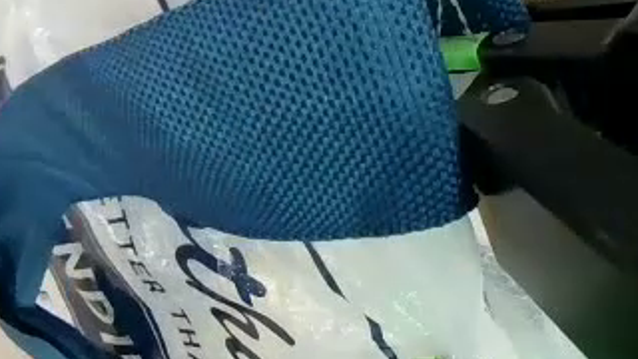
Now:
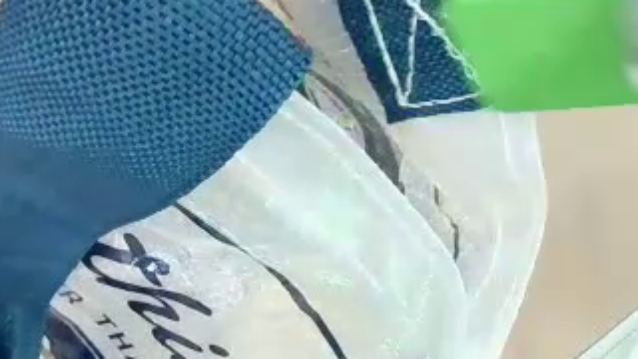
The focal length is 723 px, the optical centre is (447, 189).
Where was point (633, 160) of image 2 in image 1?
hidden
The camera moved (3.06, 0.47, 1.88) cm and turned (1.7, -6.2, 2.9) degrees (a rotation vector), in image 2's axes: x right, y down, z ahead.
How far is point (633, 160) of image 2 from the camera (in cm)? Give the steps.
Match in image 1: hidden, so can't triangulate
Depth by eye ≈ 53.6 cm
